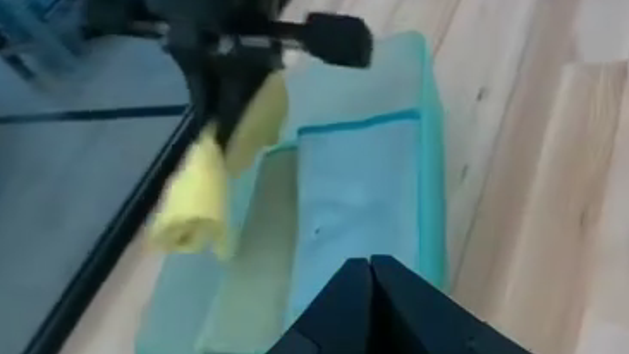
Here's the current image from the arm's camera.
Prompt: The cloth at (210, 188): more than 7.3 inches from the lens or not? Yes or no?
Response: Yes

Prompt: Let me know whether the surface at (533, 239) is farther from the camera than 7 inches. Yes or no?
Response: Yes

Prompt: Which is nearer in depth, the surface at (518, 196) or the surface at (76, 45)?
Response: The surface at (518, 196)

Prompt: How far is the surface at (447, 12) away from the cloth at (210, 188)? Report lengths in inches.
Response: Roughly 12.3 inches

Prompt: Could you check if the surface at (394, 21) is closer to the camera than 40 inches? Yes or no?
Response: Yes

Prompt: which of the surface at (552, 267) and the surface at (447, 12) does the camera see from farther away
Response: The surface at (447, 12)

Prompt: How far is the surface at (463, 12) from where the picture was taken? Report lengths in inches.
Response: Roughly 20.5 inches

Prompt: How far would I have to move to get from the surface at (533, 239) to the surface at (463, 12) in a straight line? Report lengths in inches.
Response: Roughly 10.4 inches

